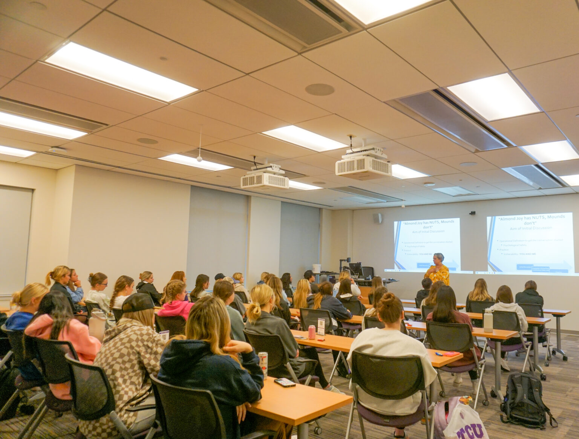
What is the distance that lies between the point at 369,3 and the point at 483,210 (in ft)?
30.5

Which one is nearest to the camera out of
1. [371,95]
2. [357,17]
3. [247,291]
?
[357,17]

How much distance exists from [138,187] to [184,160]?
189cm

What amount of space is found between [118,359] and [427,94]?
11.9 ft

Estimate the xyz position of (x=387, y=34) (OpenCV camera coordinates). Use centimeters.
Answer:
(70, -132, 301)

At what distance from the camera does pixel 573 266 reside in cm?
951

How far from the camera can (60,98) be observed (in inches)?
174

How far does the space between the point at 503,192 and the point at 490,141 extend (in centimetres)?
453

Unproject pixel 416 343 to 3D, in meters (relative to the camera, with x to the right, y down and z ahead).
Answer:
(0.84, 0.82, 2.80)

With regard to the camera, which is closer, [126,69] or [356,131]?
[126,69]

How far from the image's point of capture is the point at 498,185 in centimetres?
877

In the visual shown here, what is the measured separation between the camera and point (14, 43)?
328cm

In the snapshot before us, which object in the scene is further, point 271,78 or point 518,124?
point 518,124

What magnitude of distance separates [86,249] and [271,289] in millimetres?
5266

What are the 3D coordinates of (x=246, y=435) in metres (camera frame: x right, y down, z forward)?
(-0.21, 1.07, 2.09)

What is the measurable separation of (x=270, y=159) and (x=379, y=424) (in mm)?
4713

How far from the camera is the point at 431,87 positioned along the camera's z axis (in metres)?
3.91

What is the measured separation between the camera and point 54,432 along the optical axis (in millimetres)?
3631

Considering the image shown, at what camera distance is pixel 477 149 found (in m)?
6.04

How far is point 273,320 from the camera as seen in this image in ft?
11.5

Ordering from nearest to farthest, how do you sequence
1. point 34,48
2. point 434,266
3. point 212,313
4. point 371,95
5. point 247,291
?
1. point 212,313
2. point 34,48
3. point 371,95
4. point 247,291
5. point 434,266

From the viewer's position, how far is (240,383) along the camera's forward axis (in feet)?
6.63
